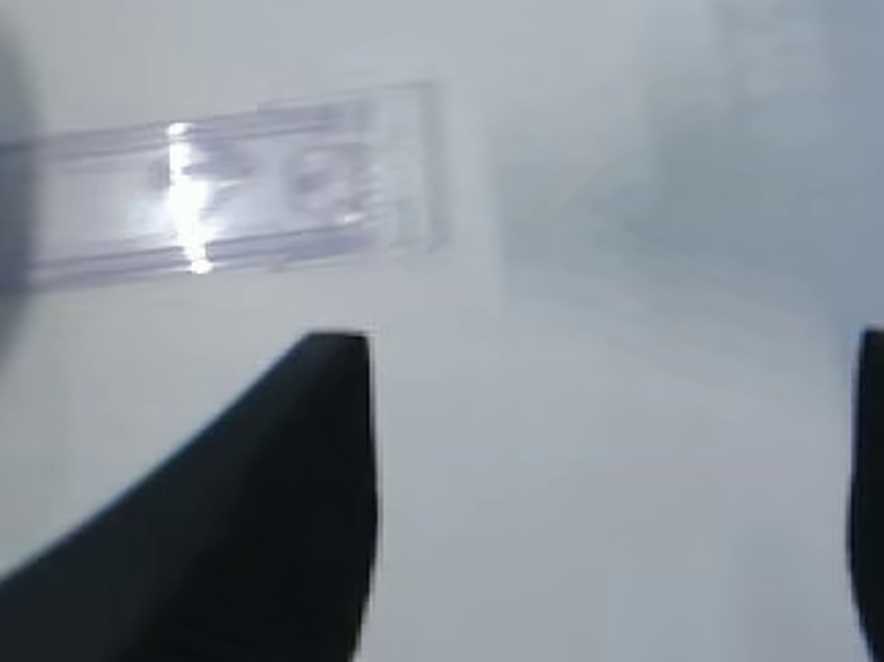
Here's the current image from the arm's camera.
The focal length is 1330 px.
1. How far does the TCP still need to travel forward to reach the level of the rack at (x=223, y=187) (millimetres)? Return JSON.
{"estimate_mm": 172}
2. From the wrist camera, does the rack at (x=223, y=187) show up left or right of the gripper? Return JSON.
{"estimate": "left"}
